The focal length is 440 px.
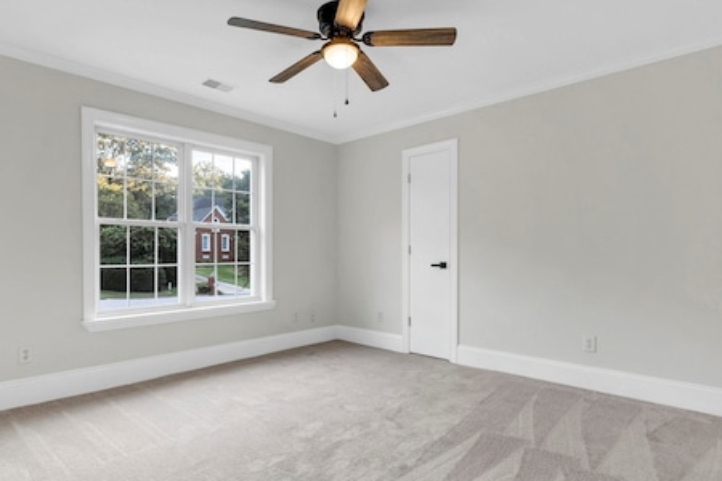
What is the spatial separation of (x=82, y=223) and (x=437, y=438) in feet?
10.1

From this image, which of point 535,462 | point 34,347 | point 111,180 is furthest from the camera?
point 111,180

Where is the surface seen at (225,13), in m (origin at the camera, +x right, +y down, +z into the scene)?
(-0.84, -1.38, 2.72)

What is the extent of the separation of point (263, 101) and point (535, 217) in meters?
2.72

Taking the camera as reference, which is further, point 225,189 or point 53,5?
point 225,189

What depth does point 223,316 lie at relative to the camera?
436cm

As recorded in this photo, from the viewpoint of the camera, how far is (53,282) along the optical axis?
3230mm

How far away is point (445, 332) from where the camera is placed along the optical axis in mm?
4581

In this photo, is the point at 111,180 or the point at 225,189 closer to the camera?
the point at 111,180

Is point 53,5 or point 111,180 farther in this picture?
point 111,180

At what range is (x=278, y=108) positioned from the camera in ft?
14.6

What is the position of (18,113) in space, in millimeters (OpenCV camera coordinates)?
(-2476, -916, 3089)

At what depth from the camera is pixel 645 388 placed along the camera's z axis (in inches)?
134

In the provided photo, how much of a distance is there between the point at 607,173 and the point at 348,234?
2826mm

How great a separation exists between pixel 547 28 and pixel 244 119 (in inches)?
114

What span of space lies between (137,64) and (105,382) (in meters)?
2.54

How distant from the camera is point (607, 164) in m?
3.65

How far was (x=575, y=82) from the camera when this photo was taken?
3.81 meters

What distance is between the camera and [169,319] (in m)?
3.89

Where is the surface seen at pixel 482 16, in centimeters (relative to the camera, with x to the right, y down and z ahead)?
(73, -137, 285)

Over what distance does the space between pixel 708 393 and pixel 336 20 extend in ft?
11.3

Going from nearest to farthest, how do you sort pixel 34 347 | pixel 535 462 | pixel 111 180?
pixel 535 462, pixel 34 347, pixel 111 180

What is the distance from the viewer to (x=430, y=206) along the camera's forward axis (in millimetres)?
4730
